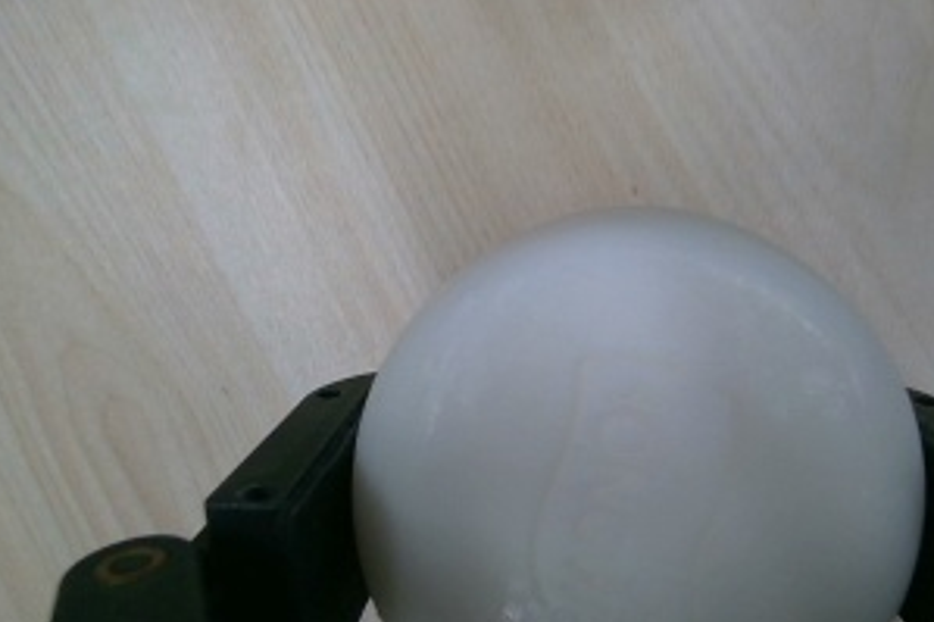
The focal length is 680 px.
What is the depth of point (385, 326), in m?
0.139
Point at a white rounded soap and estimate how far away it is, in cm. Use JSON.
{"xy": [638, 454], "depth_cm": 6.6}
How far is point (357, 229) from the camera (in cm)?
13.7
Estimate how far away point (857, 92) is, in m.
0.131
